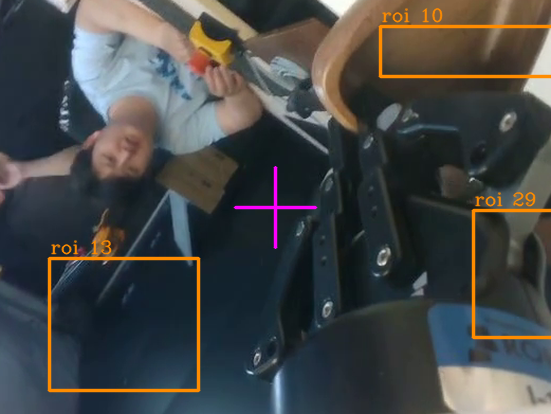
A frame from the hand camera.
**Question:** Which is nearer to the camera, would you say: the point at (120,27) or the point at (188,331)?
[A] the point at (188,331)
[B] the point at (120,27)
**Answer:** B

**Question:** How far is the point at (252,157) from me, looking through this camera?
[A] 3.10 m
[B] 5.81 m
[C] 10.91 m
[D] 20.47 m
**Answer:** A

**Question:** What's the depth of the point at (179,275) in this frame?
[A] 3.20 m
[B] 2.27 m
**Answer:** A

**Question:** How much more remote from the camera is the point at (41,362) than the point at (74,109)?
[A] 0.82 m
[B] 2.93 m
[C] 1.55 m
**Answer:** C

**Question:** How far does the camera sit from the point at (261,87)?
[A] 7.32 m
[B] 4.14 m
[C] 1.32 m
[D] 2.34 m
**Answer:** C

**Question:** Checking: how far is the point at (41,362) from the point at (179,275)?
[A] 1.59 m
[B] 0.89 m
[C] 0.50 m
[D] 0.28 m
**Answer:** B

